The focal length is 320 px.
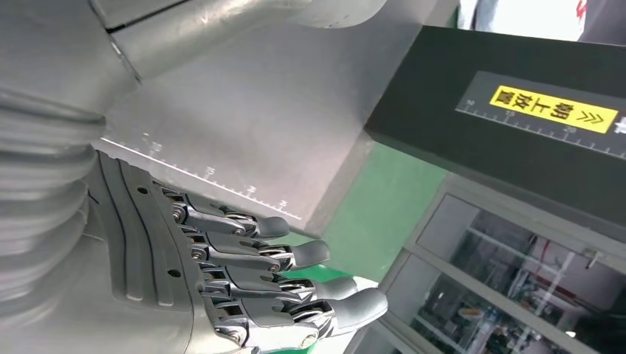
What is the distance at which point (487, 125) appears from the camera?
282mm

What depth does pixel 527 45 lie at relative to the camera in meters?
0.284

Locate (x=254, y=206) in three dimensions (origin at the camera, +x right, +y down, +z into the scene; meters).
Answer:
(-0.055, 0.024, 0.303)

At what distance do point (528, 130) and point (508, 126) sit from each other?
0.62 inches

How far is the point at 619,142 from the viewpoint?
227mm

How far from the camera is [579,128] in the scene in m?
0.243

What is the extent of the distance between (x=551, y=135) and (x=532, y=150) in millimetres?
17

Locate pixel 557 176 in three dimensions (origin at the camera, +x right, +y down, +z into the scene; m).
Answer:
(0.189, -0.003, 0.243)

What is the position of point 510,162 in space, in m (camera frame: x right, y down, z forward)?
(0.166, -0.015, 0.264)

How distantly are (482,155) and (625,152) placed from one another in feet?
0.298

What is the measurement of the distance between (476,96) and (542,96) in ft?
0.168

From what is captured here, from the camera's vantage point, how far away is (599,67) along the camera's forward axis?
248 millimetres

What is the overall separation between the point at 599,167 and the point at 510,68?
11.3 centimetres

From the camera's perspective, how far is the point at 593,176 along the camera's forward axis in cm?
23.0

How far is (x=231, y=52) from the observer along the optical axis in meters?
0.225

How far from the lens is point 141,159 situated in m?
0.214

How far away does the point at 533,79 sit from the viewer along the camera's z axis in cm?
27.3

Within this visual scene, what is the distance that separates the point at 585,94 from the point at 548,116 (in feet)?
0.094
